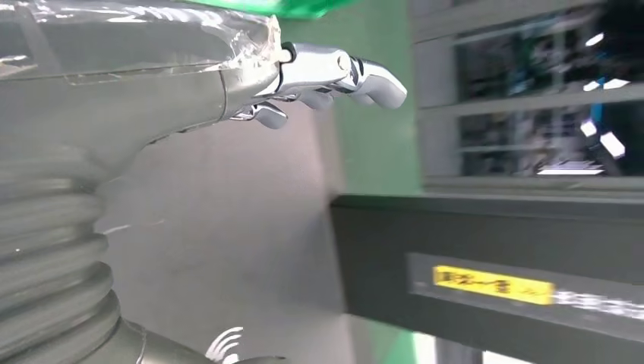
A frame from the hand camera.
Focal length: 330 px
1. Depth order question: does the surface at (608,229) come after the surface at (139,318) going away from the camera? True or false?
True
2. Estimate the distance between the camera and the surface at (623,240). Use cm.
Somewhere near 23 cm.
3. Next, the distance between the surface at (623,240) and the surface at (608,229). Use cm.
My estimate is 1 cm.
